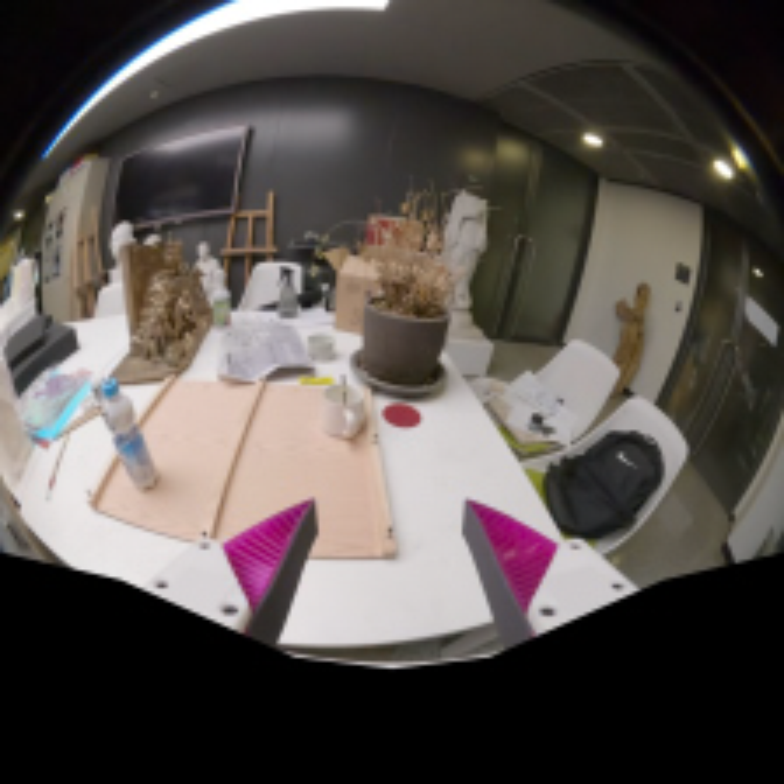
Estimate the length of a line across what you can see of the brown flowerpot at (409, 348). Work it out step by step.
True span ≈ 19.4 cm
Opposite edges: (364, 342), (440, 353)
Apparent span = √((440 − 364)² + (353 − 342)²) = 77 px
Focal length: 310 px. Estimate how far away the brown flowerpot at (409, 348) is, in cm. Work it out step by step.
Depth = focal length × true span / apparent span = 310 × 19.4 / 77 = 78.1 cm
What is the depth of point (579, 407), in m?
1.260
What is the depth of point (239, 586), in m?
0.072
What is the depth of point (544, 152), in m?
2.334
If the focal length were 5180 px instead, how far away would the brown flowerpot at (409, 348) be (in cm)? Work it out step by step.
Depth = focal length × true span / apparent span = 5180 × 19.4 / 77 = 1305.1 cm
